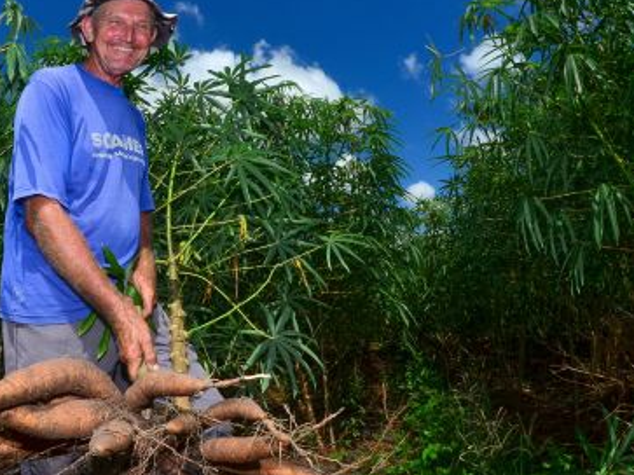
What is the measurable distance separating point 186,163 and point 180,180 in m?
0.13

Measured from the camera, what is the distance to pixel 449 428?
12.1 ft

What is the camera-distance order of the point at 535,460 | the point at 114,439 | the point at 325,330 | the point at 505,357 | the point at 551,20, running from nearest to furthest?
the point at 114,439 → the point at 551,20 → the point at 535,460 → the point at 325,330 → the point at 505,357

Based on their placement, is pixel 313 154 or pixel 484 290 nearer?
pixel 313 154

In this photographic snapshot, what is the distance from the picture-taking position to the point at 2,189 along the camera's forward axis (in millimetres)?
3146

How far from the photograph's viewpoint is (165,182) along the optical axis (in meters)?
3.01

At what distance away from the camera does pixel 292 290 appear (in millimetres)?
3409

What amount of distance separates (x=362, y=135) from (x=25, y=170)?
2368mm

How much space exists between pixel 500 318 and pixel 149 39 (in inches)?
119

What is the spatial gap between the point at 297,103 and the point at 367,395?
1.71 m

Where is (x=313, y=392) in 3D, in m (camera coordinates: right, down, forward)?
(-0.02, 0.75, 4.22)

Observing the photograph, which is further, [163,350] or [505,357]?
[505,357]

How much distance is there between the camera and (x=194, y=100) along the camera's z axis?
10.6ft

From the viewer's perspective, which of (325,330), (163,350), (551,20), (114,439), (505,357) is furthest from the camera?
(505,357)

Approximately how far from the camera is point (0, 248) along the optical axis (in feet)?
10.3

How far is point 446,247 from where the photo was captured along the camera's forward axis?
16.4 ft

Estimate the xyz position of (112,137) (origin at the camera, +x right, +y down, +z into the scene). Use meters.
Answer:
(-0.48, -0.24, 2.02)

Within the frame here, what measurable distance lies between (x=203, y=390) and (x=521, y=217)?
1527 mm

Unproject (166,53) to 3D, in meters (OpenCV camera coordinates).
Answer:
(-0.56, -0.68, 3.19)

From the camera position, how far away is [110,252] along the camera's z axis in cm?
187

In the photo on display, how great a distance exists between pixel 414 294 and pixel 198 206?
2185 millimetres

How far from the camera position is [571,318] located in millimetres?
4494
